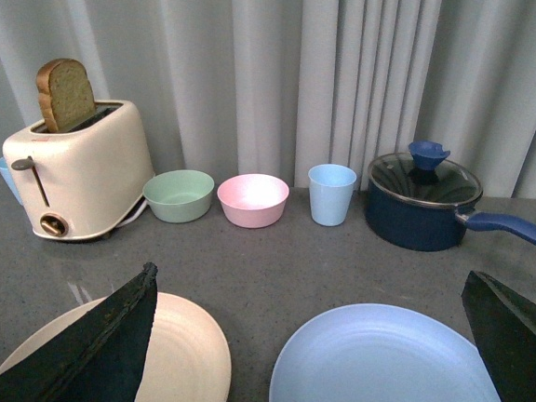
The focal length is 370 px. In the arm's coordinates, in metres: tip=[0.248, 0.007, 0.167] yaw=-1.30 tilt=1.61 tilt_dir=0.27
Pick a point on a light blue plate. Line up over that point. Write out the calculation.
Light blue plate: at (387, 366)
Going straight down, the gripper lands: below the image
Gap right in the image ≈ 0.099 m
Gap up in the image ≈ 0.178 m
Image right, in the arm's axes = (cos(yaw), sin(yaw)) = (cos(-1.30), sin(-1.30)) = (0.267, -0.964)
Image up, in the arm's axes = (-sin(yaw), cos(yaw)) = (0.964, 0.267)
Move = gap right × image right + gap up × image up = 0.099 × (0.267, -0.964) + 0.178 × (0.964, 0.267) = (0.198, -0.048) m
Target = tip + move = (0.248, 0.007) + (0.198, -0.048) = (0.446, -0.041) m
Length of the move = √(0.198² + (-0.048)²) = 0.204 m
Already lined up (within 0.02 m)? 0.204 ≥ 0.02, so no
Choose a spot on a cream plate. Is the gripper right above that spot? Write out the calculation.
Cream plate: at (188, 356)
Going straight down, the gripper lands: below the image
Gap right in the image ≈ -0.108 m
Gap up in the image ≈ 0.184 m
Image right, in the arm's axes = (cos(yaw), sin(yaw)) = (cos(-1.30), sin(-1.30)) = (0.267, -0.964)
Image up, in the arm's axes = (-sin(yaw), cos(yaw)) = (0.964, 0.267)
Move = gap right × image right + gap up × image up = -0.108 × (0.267, -0.964) + 0.184 × (0.964, 0.267) = (0.149, 0.153) m
Target = tip + move = (0.248, 0.007) + (0.149, 0.153) = (0.397, 0.160) m
Length of the move = √(0.149² + 0.153²) = 0.214 m
Lined up (within 0.02 m)? 0.214 ≥ 0.02, so no
